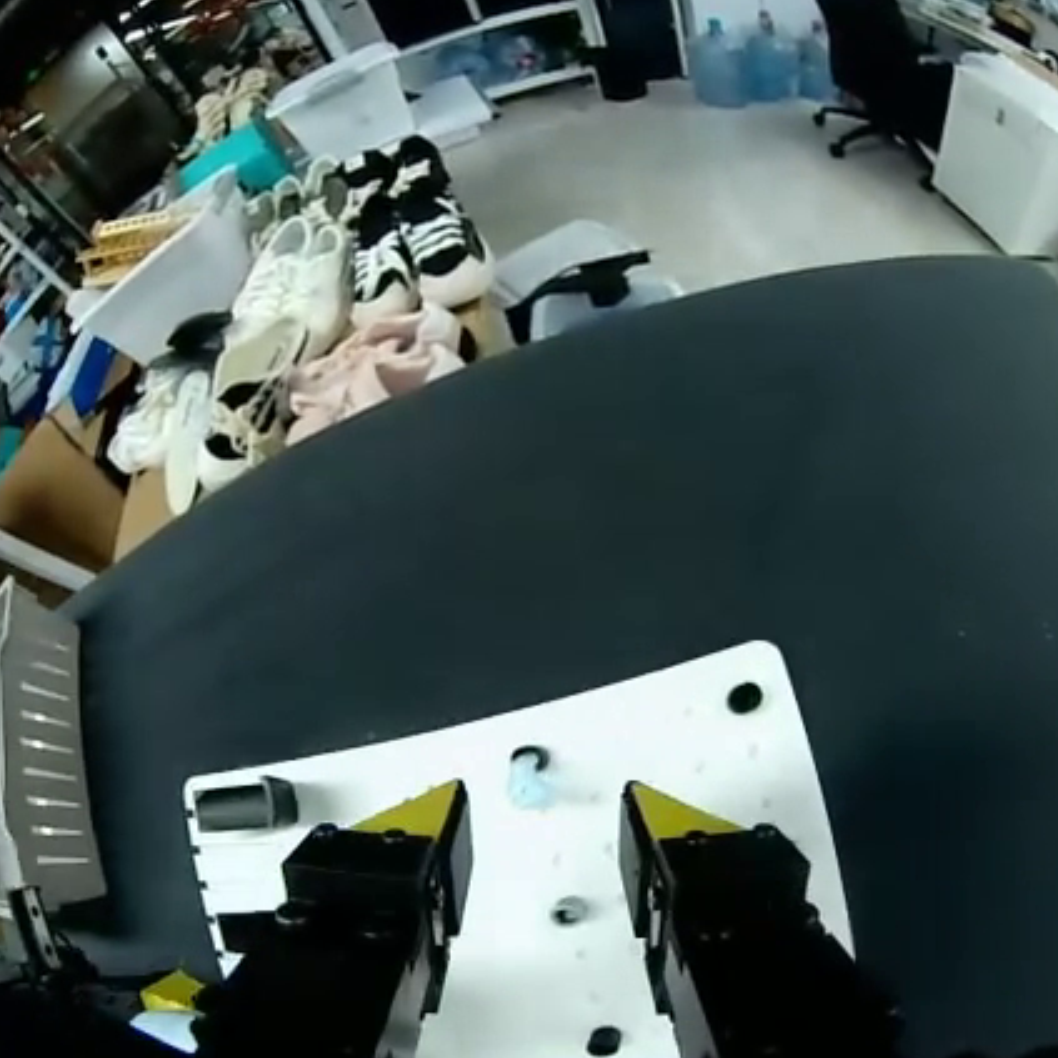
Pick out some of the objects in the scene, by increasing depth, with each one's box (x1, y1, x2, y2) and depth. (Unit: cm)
- pink cloth: [288, 303, 465, 445], 51.7 cm
- white sneaker: [195, 318, 308, 493], 54.6 cm
- black sneaker: [395, 193, 495, 308], 58.9 cm
- black sneaker: [350, 195, 420, 328], 60.7 cm
- white sneaker: [288, 223, 353, 358], 63.3 cm
- white sneaker: [163, 370, 213, 515], 64.6 cm
- cardboard box: [113, 468, 173, 560], 67.2 cm
- black sneaker: [388, 135, 450, 198], 69.4 cm

